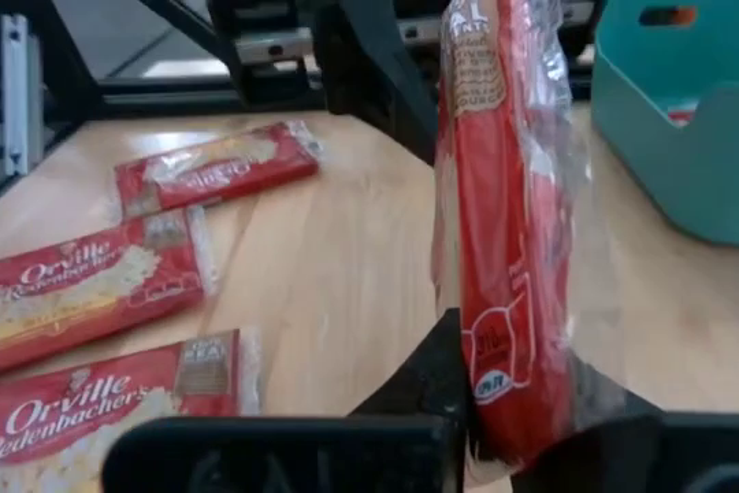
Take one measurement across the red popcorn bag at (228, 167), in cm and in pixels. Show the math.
True size ≈ 17.5 cm
Endpoints: (116, 196), (318, 144)
Size in the image = √((318 - 116)² + (196 - 144)²) = 209 px
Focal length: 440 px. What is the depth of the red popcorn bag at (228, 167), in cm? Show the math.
Distance from the camera = focal length × true size / size in the image = 440 × 17.5 / 209 = 36.8 cm
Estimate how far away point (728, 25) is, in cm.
43.8
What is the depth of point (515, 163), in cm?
7.7
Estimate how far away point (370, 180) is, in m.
0.391
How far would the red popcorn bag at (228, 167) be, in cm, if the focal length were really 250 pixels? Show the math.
Distance from the camera = focal length × true size / size in the image = 250 × 17.5 / 209 = 20.9 cm
